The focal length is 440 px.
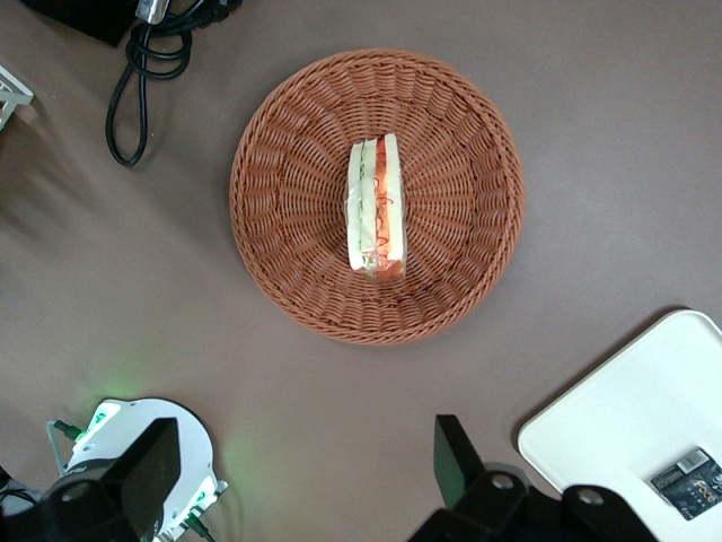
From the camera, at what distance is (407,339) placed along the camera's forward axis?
46.9 cm

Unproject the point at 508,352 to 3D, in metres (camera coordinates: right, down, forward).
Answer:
(0.172, 0.091, 0.522)

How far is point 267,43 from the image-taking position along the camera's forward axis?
0.46m

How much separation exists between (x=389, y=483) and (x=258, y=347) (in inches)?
9.87

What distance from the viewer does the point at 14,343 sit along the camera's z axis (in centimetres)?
56.5

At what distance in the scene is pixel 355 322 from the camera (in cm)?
48.4

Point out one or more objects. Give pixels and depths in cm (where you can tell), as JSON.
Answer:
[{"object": "sandwich", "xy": [375, 203], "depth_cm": 40.1}, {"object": "small black box", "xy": [688, 482], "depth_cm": 51.9}, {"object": "round reddish-brown basket", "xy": [461, 271], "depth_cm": 47.7}, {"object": "cream tray", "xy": [621, 425], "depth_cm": 53.1}, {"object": "cable", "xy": [141, 80]}]

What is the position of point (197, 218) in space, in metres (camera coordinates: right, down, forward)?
(-0.194, -0.068, 0.509)

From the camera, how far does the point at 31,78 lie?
1.591 feet

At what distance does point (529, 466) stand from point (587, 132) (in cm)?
40.7

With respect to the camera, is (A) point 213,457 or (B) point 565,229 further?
(A) point 213,457

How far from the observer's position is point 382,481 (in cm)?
57.6

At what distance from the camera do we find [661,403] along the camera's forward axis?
0.52 m

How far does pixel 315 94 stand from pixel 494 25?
0.20 meters

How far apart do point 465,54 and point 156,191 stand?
1.226ft

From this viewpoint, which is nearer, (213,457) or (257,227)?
(257,227)

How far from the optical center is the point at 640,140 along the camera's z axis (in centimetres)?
45.6
